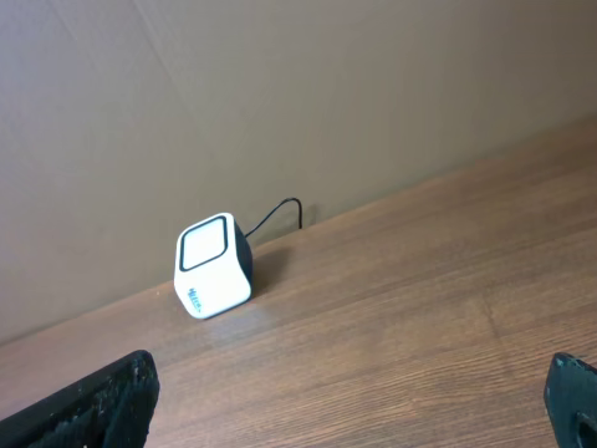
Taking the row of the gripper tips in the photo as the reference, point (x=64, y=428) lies below it.
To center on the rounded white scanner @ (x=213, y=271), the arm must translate left.
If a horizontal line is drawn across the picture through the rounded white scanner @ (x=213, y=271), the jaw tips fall below it.
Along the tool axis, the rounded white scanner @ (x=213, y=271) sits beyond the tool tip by 35.7 cm.
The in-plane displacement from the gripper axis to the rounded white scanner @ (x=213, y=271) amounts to 17.5 cm left and 19.2 cm down.
